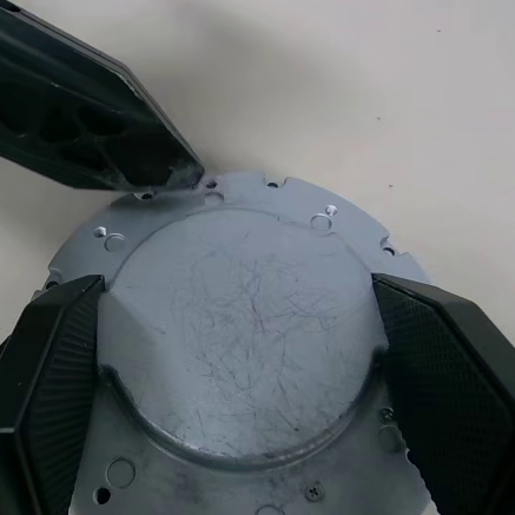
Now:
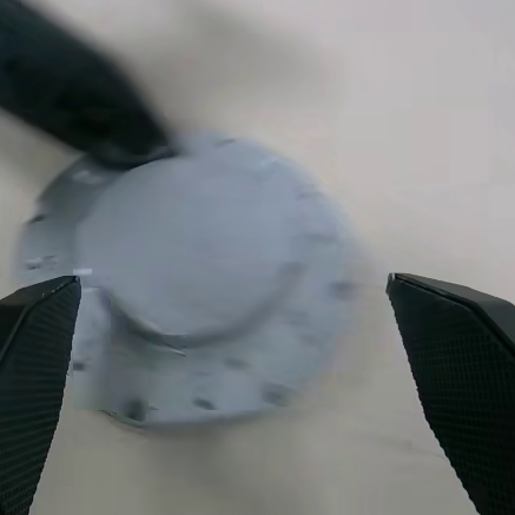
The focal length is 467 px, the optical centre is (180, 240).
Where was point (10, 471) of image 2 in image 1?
on the gripper
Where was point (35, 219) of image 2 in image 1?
moved
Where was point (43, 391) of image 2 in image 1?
on the gripper
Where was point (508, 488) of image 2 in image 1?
on the gripper
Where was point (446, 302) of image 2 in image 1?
on the gripper
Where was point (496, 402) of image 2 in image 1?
on the gripper
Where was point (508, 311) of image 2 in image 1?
on the gripper
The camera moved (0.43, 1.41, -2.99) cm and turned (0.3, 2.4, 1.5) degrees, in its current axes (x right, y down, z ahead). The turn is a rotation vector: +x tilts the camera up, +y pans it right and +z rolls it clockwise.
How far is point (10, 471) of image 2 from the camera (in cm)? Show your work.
In image 1: it moves with the camera, so can't triangulate
Depth by eye ≈ 6.2 cm
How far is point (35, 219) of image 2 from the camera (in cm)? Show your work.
In image 1: it moved, so can't triangulate
Depth by eye ≈ 15.1 cm
